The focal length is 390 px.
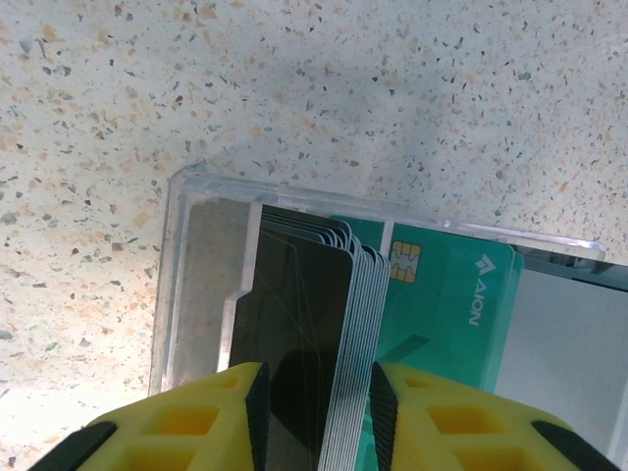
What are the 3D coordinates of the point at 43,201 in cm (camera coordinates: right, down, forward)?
(-8.0, -1.1, 11.2)

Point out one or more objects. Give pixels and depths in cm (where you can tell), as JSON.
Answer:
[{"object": "teal card", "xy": [451, 294], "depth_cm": 10.6}, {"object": "clear box", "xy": [182, 264]}, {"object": "credit cards", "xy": [303, 314], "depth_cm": 8.5}]

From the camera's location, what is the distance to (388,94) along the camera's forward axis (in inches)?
5.77

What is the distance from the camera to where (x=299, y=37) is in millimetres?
131

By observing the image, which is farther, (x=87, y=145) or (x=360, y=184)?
(x=360, y=184)

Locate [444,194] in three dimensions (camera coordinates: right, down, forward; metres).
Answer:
(0.056, -0.019, 0.164)

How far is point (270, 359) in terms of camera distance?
0.091 m

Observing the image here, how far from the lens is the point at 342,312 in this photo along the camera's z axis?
81 millimetres

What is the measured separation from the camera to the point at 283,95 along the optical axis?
0.132 meters

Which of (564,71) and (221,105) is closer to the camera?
(221,105)

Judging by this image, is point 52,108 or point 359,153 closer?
point 52,108

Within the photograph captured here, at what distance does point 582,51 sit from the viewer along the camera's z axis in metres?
0.180

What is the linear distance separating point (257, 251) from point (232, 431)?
0.043m

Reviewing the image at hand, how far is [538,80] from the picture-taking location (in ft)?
0.566

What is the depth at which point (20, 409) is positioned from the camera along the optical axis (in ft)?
0.390

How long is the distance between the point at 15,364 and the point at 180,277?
5.4cm

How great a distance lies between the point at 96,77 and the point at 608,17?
0.223 meters
